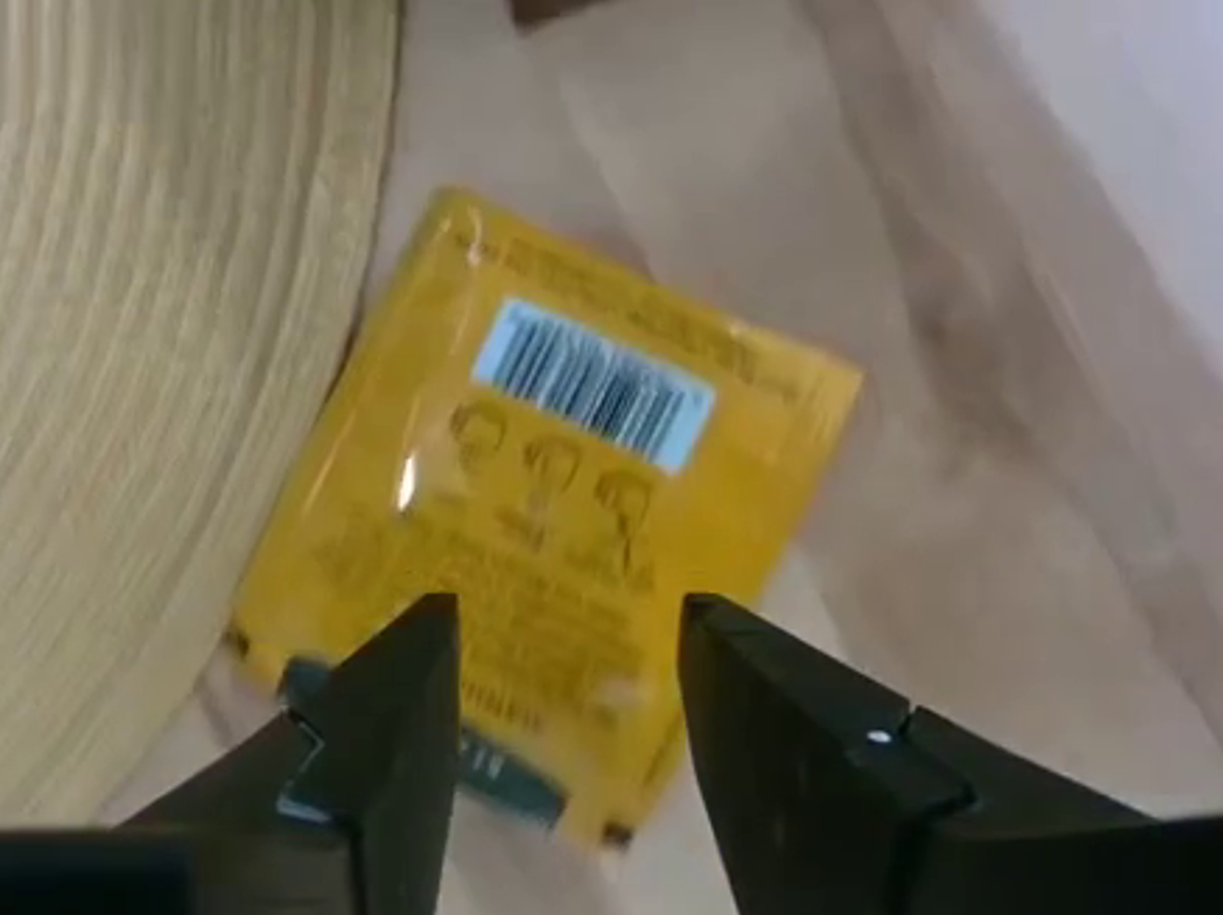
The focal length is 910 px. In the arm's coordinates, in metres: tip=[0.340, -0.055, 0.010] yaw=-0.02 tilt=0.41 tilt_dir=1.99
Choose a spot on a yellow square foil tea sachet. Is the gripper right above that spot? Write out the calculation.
Yellow square foil tea sachet: at (566, 460)
Where the gripper would land: (598, 630)
Error right in the picture ≈ -0.004 m
Error up in the picture ≈ 0.023 m
Picture right, in the arm's axes = (cos(yaw), sin(yaw)) = (cos(-0.02), sin(-0.02)) = (1.000, -0.020)
Picture up, in the arm's axes = (-sin(yaw), cos(yaw)) = (0.020, 1.000)
Move = error right × picture right + error up × picture up = -0.004 × (1.000, -0.020) + 0.023 × (0.020, 1.000) = (-0.004, 0.023) m
Target = tip + move = (0.340, -0.055) + (-0.004, 0.023) = (0.336, -0.032) m
Distance to move = √((-0.004)² + 0.023²) = 0.023 m
Lined up (within 0.02 m)? 0.023 ≥ 0.02, so no
